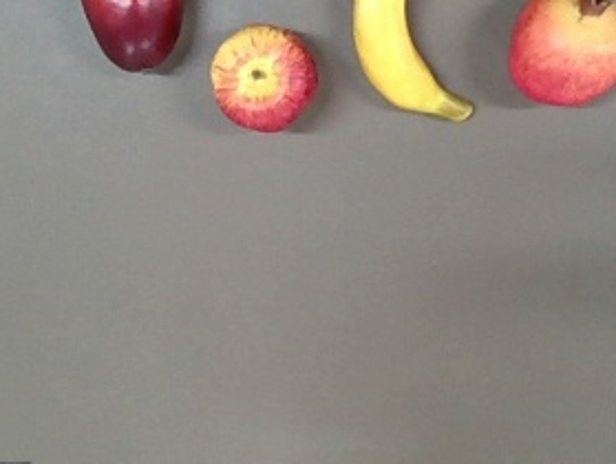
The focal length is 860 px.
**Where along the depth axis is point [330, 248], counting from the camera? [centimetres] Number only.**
64.1

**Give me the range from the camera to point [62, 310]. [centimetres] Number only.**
67.3

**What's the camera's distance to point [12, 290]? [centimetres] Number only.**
67.3

